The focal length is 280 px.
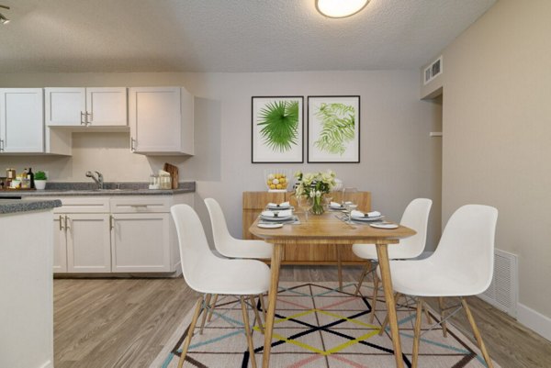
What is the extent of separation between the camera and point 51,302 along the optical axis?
4.62 feet

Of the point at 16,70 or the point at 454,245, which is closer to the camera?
the point at 454,245

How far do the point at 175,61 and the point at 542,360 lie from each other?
421 centimetres

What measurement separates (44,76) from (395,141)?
479cm

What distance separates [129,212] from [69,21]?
6.25 feet

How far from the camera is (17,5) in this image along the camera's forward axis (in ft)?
7.82

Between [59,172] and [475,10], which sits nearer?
[475,10]

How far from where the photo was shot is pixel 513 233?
7.32ft

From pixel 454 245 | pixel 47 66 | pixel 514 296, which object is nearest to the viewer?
pixel 454 245

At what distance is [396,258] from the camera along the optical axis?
84.4 inches

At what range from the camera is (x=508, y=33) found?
7.42 feet

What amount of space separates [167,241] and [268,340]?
2040 mm

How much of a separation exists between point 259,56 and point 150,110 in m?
1.46

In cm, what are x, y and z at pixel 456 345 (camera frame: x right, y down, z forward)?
(116, 103, 181)

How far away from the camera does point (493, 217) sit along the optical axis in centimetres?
148

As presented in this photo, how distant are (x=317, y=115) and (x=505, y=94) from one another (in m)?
1.99

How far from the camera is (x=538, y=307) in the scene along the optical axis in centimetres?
201

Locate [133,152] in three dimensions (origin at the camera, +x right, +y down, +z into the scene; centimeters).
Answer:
(-175, -38, 350)

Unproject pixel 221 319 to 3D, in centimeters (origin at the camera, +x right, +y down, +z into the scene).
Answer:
(-41, 104, 216)

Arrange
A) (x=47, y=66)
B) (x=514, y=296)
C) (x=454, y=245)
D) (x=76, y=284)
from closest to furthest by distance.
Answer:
1. (x=454, y=245)
2. (x=514, y=296)
3. (x=76, y=284)
4. (x=47, y=66)

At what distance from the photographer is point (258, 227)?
160cm

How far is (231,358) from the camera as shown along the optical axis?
1.70 m

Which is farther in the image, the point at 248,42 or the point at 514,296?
the point at 248,42
